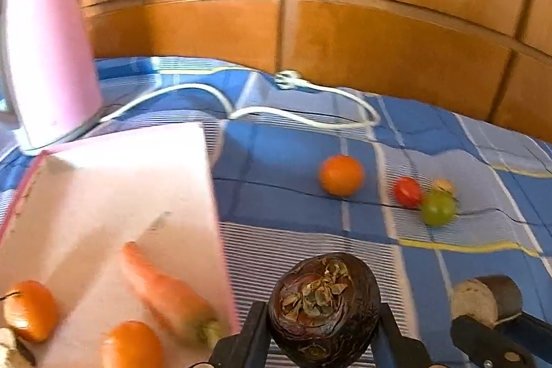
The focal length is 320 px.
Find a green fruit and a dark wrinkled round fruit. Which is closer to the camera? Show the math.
Green fruit: pixel (438, 208), depth ≈ 26.3 cm
Dark wrinkled round fruit: pixel (322, 311), depth ≈ 10.0 cm
Comparison: 10.0 < 26.3
Answer: dark wrinkled round fruit
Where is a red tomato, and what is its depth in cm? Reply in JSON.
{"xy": [406, 189], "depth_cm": 28.3}
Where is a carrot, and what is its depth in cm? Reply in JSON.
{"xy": [170, 299], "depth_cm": 15.4}
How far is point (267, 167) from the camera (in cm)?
30.0
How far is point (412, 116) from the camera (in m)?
0.430
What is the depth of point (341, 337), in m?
0.097
